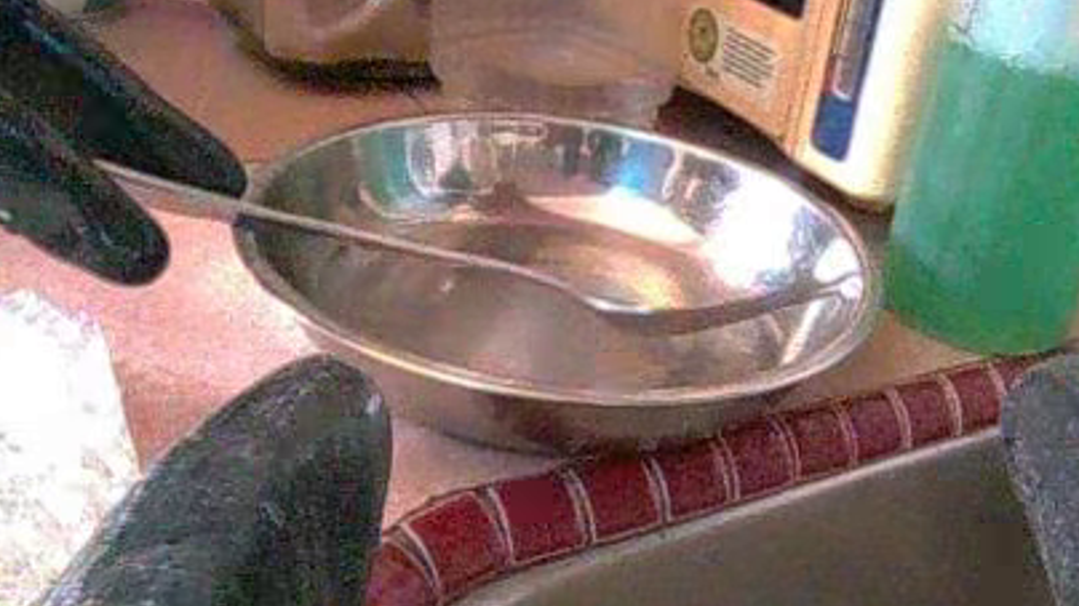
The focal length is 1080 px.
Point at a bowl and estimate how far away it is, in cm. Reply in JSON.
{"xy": [586, 340], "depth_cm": 29.6}
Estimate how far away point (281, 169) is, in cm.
27.5
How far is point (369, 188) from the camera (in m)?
0.307
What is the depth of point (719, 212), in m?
0.333
